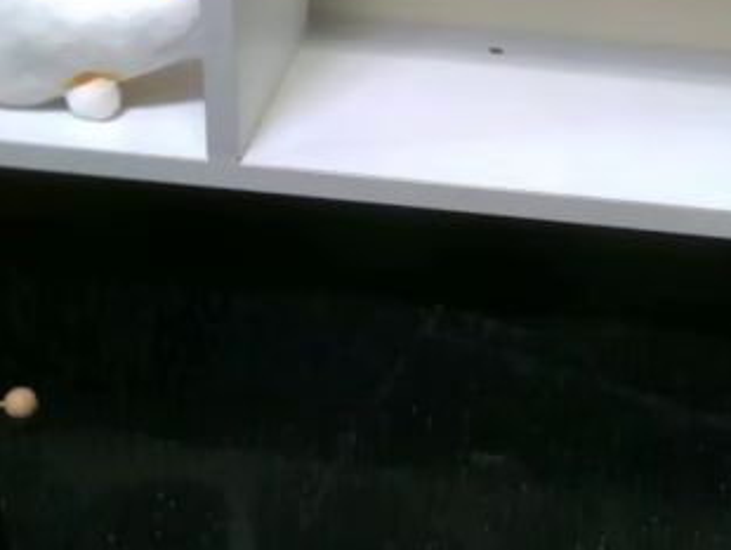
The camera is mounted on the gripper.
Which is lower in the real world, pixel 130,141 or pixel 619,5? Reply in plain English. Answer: Pixel 130,141 is lower.
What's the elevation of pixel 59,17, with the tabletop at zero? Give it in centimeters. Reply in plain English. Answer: Its height is 13.3 cm.
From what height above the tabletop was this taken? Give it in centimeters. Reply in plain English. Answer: It's 23.7 cm up.
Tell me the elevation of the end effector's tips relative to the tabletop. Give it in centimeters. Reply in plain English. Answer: I'd estimate 15.7 cm.
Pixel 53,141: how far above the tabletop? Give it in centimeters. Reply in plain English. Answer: Its height is 9.0 cm.
